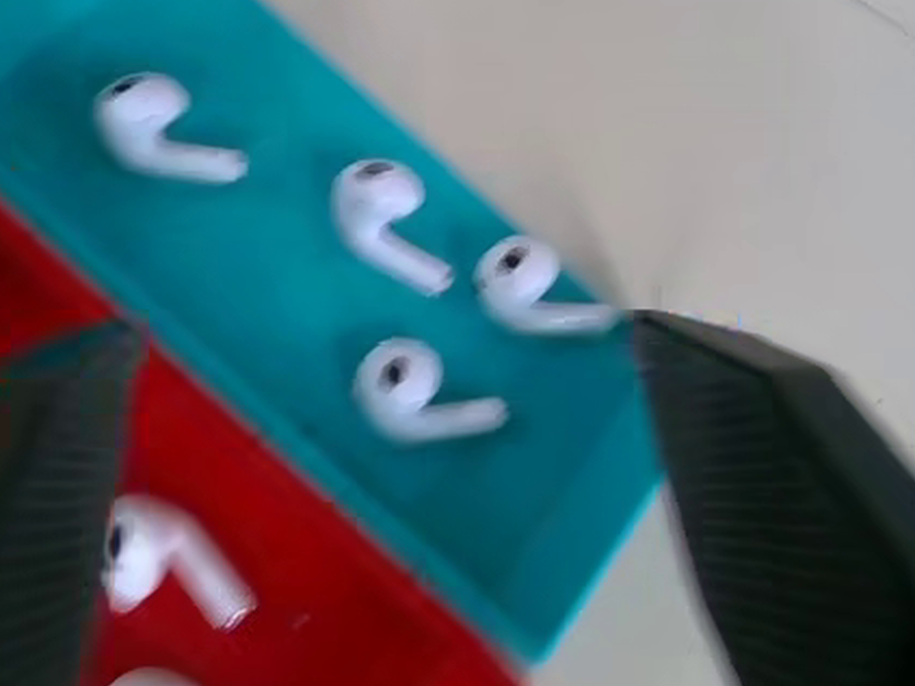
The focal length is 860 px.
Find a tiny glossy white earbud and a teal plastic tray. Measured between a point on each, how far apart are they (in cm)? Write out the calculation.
Tiny glossy white earbud: pixel (403, 373), depth ≈ 17.1 cm
Teal plastic tray: pixel (513, 518), depth ≈ 16.9 cm
Difference across the image ≈ 3.6 cm
Depth difference = 17.1 − 16.9 = 0.2 cm
Total distance = √(difference across the image² + depth difference²) = √(3.6² + 0.2²) = 3.6 cm
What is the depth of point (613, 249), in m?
0.197
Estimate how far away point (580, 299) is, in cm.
19.0
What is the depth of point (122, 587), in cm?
14.8
